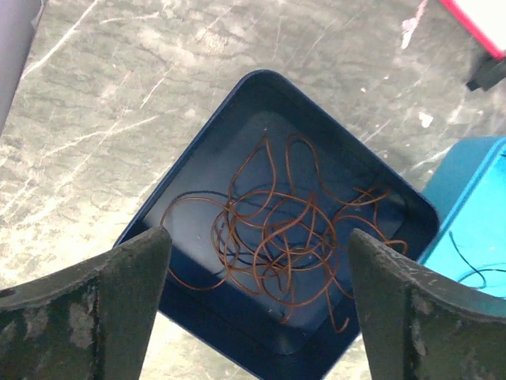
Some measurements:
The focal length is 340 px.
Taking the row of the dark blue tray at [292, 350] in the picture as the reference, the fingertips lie above it.
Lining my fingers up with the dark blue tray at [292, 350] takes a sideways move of 1 inch right.
